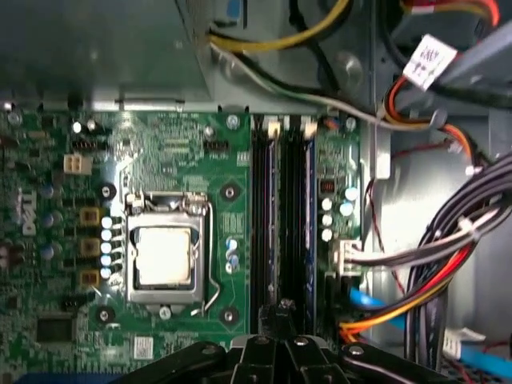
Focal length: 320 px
[request] What is the position of the CPU socket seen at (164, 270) expressed in the camera frame? Axes: x right, y down, z forward. Answer in metres.
[reply] (-0.054, 0.044, 0.187)
